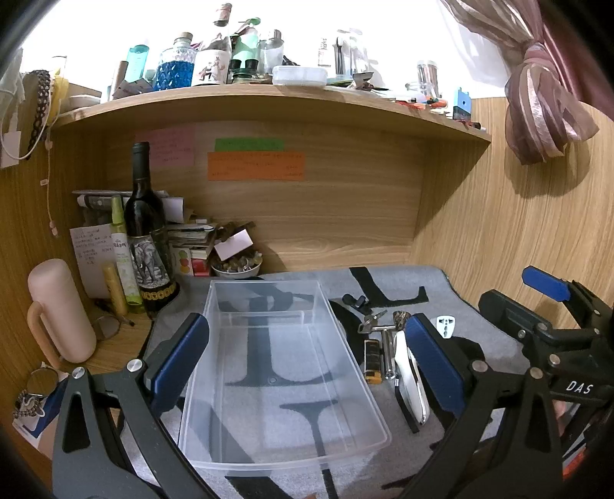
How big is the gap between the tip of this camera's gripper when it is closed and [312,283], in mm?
220

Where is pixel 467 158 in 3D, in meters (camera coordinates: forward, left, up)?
(0.392, -0.342, 0.191)

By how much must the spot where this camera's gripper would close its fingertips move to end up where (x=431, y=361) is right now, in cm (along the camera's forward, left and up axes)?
(-5.4, -4.9, -1.0)

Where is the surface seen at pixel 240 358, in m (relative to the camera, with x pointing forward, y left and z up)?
(0.287, 0.090, -0.150)

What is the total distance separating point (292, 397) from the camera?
9.35 inches

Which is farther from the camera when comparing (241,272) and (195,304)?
(241,272)

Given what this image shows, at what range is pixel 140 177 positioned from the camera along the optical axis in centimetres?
26.9

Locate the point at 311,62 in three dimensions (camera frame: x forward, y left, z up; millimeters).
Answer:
(373, -8, 381)

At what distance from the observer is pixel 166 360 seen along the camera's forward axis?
0.07m

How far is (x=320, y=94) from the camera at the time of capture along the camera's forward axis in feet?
0.81

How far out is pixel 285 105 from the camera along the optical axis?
297 millimetres

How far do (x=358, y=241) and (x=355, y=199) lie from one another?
109 millimetres

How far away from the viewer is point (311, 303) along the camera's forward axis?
36.5cm

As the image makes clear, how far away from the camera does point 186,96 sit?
0.694 feet

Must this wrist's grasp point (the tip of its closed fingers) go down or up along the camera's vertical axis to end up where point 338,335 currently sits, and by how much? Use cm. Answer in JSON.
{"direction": "down", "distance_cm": 6.3}

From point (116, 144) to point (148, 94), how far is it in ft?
0.95

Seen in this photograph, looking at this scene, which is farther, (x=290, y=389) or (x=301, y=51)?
(x=301, y=51)

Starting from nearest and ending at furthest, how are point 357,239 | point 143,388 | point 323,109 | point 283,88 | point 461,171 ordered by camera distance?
point 143,388, point 283,88, point 323,109, point 461,171, point 357,239

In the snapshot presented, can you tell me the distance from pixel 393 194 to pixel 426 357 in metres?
0.54

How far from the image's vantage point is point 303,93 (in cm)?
24.3

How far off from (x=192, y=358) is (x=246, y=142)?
1.494 feet

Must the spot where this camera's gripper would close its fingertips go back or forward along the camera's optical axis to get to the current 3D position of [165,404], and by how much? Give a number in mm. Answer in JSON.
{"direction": "back", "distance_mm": 75}

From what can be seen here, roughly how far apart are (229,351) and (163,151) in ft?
1.37

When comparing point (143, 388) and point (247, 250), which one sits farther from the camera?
point (247, 250)

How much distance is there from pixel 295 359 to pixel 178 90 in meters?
0.38

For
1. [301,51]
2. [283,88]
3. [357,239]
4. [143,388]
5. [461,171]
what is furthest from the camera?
[357,239]

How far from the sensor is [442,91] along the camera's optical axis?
385 mm
